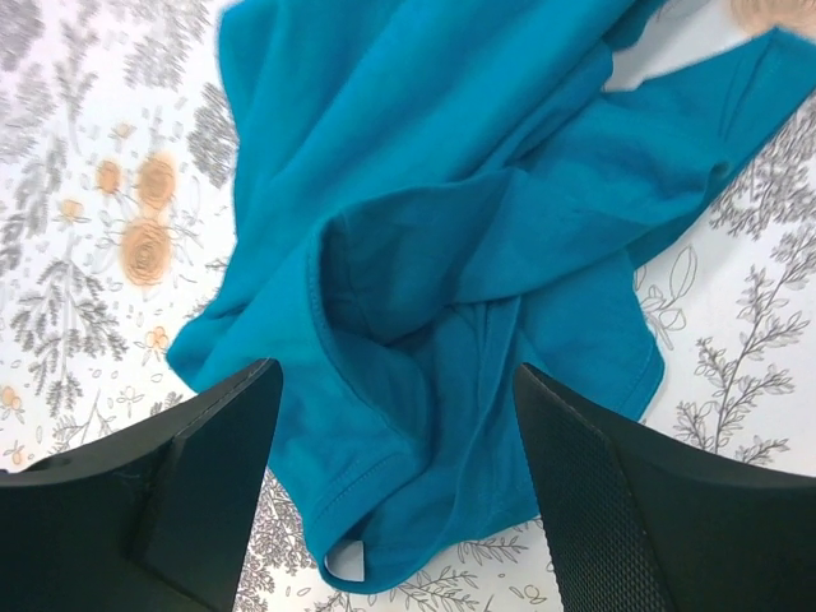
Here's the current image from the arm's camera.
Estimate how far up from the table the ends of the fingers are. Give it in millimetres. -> Approximately 83 mm
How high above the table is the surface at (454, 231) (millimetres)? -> Approximately 50 mm
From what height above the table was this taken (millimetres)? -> Approximately 222 mm
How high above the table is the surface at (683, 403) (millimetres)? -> Approximately 0 mm
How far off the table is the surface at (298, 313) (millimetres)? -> Approximately 84 mm
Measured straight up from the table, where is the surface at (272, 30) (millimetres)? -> Approximately 64 mm
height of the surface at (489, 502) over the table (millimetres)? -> Approximately 25 mm
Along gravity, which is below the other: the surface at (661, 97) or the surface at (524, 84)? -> The surface at (661, 97)
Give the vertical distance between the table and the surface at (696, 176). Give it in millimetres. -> Approximately 42 mm
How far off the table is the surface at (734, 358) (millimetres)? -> Approximately 0 mm
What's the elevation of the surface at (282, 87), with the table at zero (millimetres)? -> Approximately 64 mm
